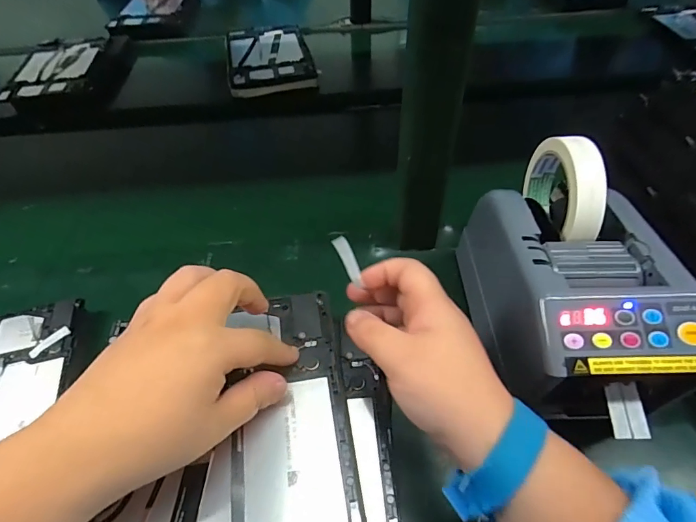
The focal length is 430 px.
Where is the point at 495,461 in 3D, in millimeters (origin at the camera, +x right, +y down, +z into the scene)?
(68, 93, 198)

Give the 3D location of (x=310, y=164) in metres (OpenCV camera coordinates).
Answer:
(-0.086, -0.221, 0.973)

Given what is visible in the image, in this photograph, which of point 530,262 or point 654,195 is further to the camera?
point 654,195

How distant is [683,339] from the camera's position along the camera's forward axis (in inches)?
10.05

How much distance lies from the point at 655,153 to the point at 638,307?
0.218 m

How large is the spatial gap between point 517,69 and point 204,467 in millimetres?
1666

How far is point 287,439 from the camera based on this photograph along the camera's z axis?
24.6 centimetres

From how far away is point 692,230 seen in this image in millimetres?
370

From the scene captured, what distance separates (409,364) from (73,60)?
953 millimetres

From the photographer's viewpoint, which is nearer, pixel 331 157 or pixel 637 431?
pixel 637 431

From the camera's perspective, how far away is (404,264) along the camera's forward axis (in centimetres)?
26.4

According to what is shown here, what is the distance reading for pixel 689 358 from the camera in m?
0.252

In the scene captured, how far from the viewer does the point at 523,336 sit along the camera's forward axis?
28.9cm

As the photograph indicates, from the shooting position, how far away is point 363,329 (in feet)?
0.808

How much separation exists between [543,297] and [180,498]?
243 mm

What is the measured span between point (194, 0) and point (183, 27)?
0.116 meters

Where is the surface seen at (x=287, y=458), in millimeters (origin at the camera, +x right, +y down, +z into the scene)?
(-34, 111, 240)

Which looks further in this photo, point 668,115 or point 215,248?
point 215,248

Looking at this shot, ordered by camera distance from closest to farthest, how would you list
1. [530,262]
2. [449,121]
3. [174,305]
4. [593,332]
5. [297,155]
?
[174,305] → [593,332] → [530,262] → [449,121] → [297,155]

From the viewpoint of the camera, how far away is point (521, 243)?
0.304 meters

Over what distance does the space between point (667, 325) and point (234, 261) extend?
1.292 feet

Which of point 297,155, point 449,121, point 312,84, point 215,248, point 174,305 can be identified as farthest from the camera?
point 297,155

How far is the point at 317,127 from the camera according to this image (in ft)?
3.082
